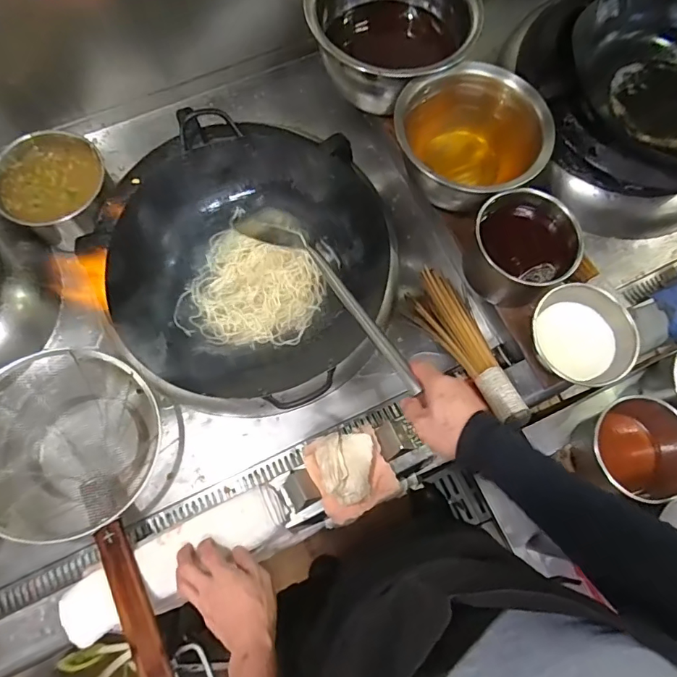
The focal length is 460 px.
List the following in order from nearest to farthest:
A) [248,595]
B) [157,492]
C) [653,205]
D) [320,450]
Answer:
[248,595] < [320,450] < [157,492] < [653,205]

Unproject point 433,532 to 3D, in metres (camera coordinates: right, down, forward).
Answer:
(0.168, 0.343, 0.805)

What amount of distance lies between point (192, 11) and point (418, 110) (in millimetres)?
583

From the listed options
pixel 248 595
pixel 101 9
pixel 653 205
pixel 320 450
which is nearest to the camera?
pixel 248 595

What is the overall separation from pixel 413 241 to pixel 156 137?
0.602m

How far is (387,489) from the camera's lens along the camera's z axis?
27.44 inches

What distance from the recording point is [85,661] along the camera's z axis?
0.847m

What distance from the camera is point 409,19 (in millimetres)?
916

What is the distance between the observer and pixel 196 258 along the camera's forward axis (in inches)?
31.51

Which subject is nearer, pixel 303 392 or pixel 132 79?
pixel 303 392

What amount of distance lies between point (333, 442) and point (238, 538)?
0.636ft

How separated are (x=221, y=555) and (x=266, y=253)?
1.564ft

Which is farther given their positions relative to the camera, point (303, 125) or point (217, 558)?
point (303, 125)

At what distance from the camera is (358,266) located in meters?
0.759

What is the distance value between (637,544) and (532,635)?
0.188m

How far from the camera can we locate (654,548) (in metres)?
0.407

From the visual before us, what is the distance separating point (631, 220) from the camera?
0.884 metres

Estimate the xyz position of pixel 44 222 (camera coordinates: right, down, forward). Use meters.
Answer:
(-0.514, -0.202, 0.837)

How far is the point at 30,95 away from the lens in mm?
985

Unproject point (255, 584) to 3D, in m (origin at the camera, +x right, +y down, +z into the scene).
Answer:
(-0.107, 0.319, 0.597)

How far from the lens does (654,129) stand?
0.936 m

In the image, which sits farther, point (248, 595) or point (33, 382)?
point (33, 382)

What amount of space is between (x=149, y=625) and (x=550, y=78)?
1.093m
